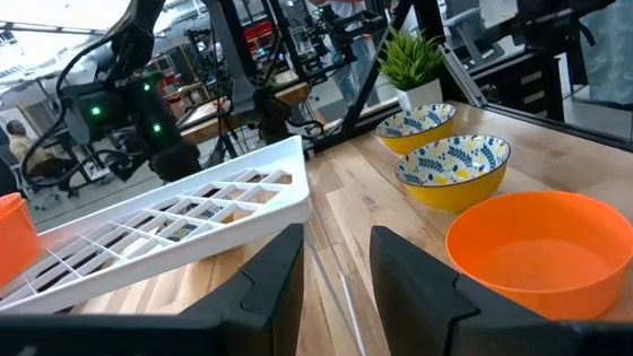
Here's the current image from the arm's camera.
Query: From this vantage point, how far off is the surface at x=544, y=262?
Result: 0.299 metres from the camera.
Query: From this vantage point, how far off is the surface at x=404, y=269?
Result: 0.080 metres from the camera.
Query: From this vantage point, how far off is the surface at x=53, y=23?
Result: 3.836 metres from the camera.
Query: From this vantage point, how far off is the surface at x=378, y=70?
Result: 0.755 metres from the camera.
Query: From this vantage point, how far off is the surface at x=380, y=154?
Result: 0.652 metres from the camera.
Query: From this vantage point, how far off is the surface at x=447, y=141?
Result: 0.465 metres from the camera.
